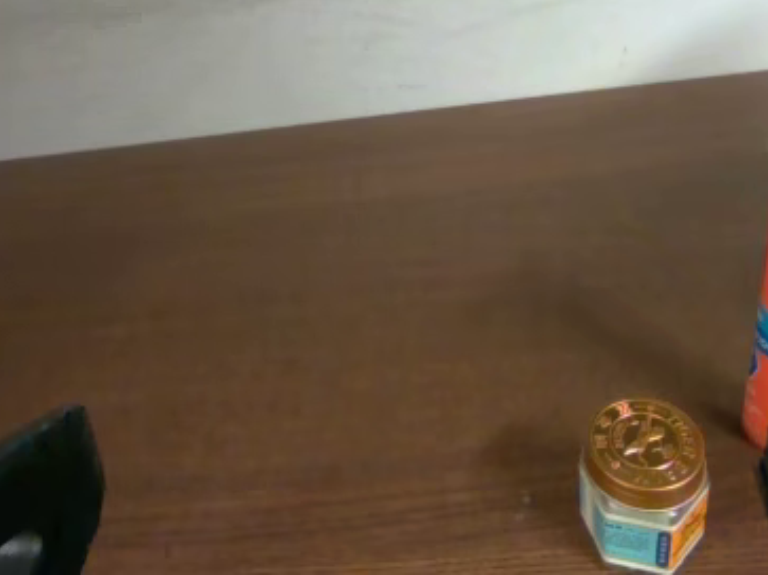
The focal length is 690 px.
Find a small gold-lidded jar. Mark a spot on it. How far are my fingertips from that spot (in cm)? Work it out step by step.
Where the fingertips would meet: at (432, 439), depth ≈ 9.5 cm
Small gold-lidded jar: at (644, 468), depth ≈ 22.0 cm
Forward = object depth − fingertip depth = 22.0 − 9.5 = 12.5 cm
Right of the fingertips ≈ 6.7 cm
Down from the fingertips ≈ 5.3 cm
Distance = √(forward² + right² + down²) = √(12.5² + 6.7² + 5.3²) = 15.1 cm
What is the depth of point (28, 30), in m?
0.61
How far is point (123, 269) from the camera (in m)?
0.47
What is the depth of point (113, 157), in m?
0.64
